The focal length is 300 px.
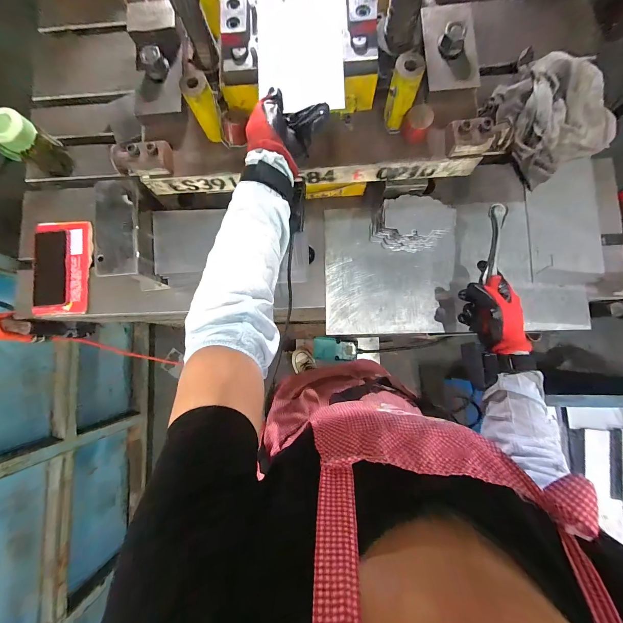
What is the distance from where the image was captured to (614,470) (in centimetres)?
116.2

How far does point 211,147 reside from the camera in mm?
510

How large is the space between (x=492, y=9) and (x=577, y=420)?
4.723 ft

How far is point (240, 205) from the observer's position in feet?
1.130

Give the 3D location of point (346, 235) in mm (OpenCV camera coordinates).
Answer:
(72, -157, 612)

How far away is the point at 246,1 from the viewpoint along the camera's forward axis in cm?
42.5

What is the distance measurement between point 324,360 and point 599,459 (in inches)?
45.65

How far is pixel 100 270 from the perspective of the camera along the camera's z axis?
1.634 ft

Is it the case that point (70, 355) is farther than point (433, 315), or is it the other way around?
point (70, 355)

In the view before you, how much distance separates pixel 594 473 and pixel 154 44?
191.1cm

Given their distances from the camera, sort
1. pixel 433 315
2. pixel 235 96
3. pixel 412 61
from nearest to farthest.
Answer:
pixel 412 61
pixel 235 96
pixel 433 315

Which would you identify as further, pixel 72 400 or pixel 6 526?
pixel 72 400

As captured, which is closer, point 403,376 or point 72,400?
point 72,400

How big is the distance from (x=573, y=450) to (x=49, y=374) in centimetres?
197.7

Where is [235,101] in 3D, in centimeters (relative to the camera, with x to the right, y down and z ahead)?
(-12.0, -33.3, 46.9)

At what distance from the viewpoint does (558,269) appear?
584 millimetres

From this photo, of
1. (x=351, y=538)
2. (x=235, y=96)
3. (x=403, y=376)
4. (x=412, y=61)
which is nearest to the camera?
(x=351, y=538)

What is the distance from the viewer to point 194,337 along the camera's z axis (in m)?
0.284

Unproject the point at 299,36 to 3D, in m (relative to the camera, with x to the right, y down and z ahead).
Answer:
(-0.017, -0.399, 0.428)

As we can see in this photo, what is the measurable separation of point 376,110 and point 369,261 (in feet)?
0.849

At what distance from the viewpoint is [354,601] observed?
151 millimetres

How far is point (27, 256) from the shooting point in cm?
64.2

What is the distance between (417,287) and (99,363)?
1.290 m
